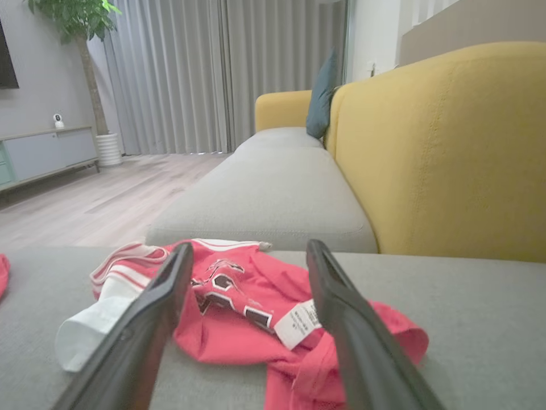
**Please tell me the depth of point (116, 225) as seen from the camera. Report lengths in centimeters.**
153.5 cm

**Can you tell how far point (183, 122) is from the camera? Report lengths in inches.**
148.2 in

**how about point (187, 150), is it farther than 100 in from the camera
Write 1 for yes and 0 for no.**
1

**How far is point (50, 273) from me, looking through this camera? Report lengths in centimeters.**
39.5 cm

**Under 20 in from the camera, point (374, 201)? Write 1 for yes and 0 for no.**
0

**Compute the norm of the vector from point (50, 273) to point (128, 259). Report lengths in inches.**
8.4 in

